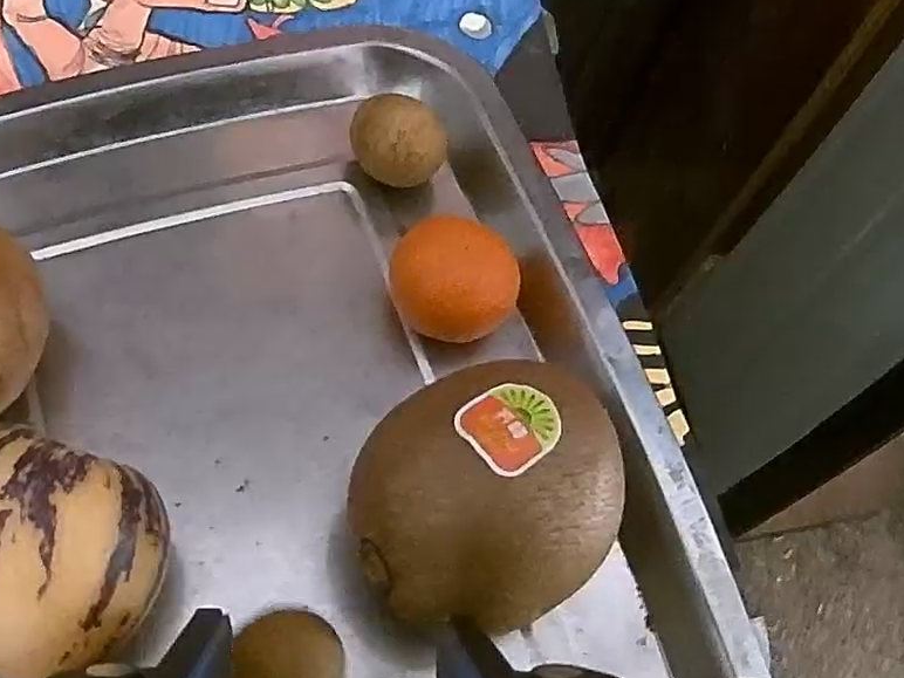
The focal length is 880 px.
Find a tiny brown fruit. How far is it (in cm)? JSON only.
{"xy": [398, 142], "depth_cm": 23.4}
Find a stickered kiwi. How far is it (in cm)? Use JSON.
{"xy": [486, 499], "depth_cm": 16.7}
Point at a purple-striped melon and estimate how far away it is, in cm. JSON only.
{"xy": [41, 552], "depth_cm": 15.3}
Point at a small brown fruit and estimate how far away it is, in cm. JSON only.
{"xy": [287, 675], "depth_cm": 17.4}
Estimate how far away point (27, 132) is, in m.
0.238
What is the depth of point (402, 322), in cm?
23.7
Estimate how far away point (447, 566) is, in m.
0.171
